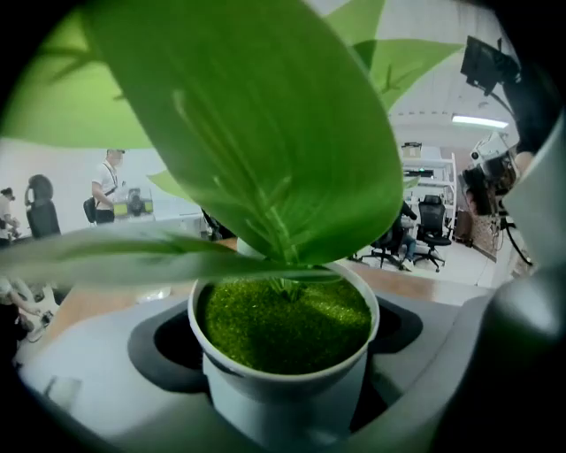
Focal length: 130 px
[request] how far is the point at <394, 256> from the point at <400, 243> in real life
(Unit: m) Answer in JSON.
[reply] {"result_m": 0.419}
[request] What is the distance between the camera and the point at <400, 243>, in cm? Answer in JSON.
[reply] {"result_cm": 143.6}
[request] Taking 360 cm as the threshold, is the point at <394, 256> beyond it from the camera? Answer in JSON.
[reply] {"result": false}
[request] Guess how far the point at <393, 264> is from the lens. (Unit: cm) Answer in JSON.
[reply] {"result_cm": 160.7}
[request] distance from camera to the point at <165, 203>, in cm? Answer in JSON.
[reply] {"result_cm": 145.6}
